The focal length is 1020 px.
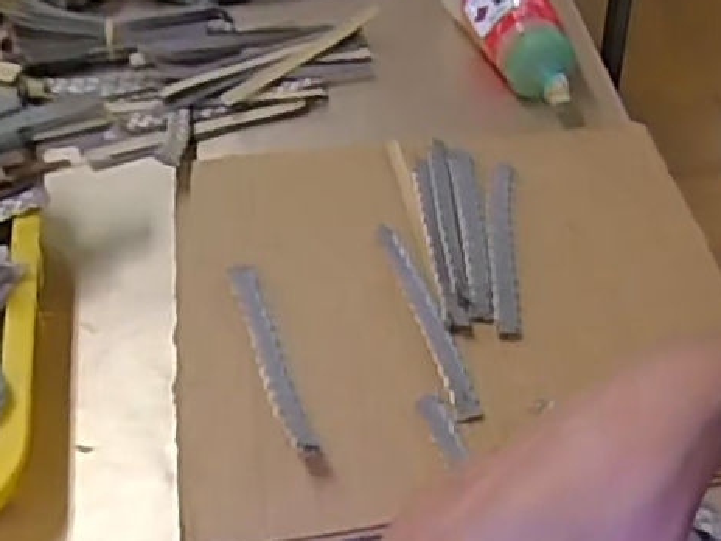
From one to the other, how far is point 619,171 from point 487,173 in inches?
3.14

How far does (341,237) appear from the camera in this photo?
0.56 meters

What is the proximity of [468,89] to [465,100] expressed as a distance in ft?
0.05

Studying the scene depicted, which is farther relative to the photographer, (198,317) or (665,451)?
(198,317)

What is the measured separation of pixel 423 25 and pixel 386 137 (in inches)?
5.45

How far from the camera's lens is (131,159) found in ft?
2.06

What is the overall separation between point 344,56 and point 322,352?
0.26 metres

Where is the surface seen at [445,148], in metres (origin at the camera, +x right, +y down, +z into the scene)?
(0.052, -0.073, 0.612)

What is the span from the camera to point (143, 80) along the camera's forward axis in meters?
0.66

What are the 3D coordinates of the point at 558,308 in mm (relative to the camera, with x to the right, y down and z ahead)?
(104, 20, 522)

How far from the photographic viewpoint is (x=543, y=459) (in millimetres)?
256

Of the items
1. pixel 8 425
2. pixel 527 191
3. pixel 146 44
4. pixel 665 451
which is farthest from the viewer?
pixel 146 44

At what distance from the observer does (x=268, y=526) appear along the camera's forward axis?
0.44 meters

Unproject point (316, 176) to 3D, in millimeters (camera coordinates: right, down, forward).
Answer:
(-24, -54, 601)

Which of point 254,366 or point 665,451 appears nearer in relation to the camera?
point 665,451

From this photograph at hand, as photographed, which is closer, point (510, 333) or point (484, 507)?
point (484, 507)

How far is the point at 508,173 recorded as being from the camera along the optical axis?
59.8cm

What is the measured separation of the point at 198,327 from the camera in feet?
1.74

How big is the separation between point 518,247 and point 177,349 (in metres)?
0.19

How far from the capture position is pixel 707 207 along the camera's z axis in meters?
1.66

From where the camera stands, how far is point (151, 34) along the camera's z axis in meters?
0.68

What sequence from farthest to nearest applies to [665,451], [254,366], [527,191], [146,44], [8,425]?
[146,44] → [527,191] → [254,366] → [8,425] → [665,451]

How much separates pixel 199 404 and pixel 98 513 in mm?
68
